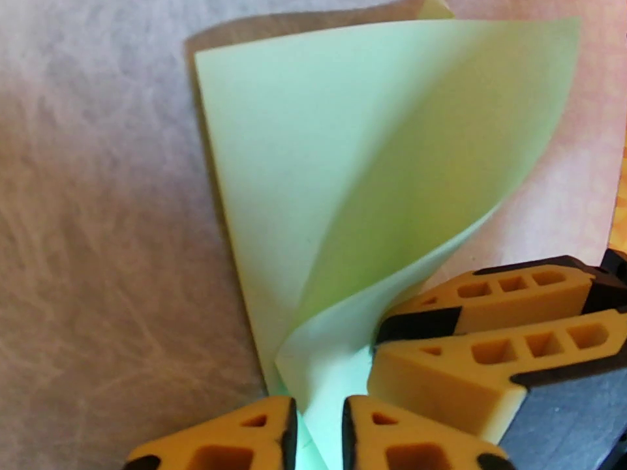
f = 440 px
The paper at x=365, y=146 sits 5.8 centimeters from the gripper's fingertips.
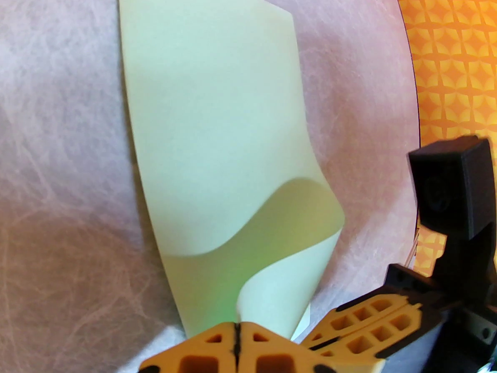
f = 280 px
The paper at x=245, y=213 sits 4.5 centimeters from the gripper's fingertips.
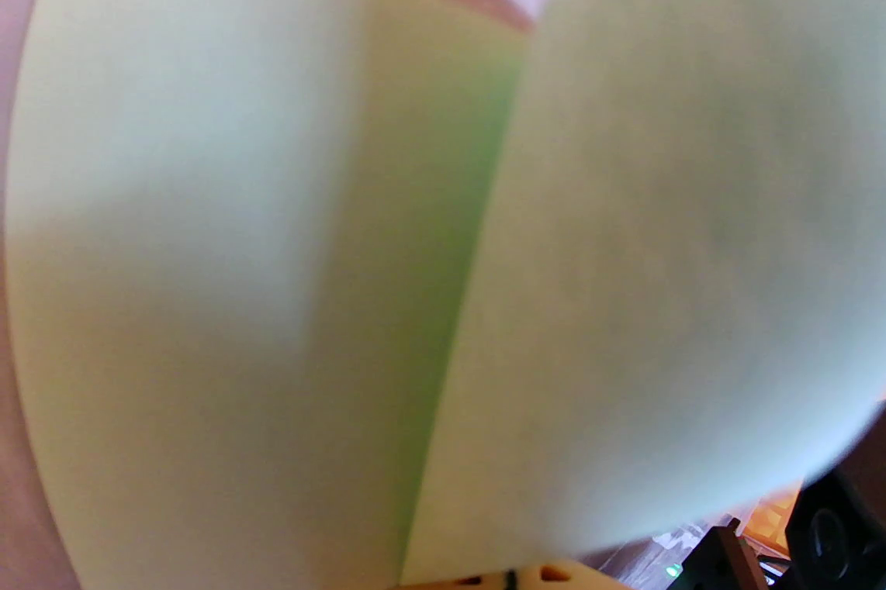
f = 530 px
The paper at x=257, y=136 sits 8.1 centimeters from the gripper's fingertips.
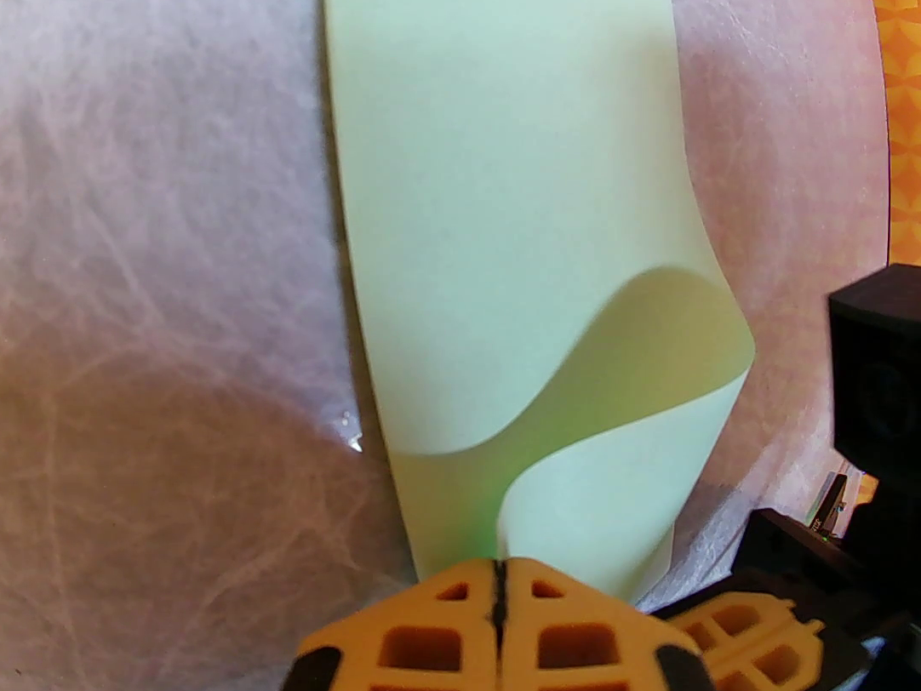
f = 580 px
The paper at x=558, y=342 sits 4.4 centimeters from the gripper's fingertips.
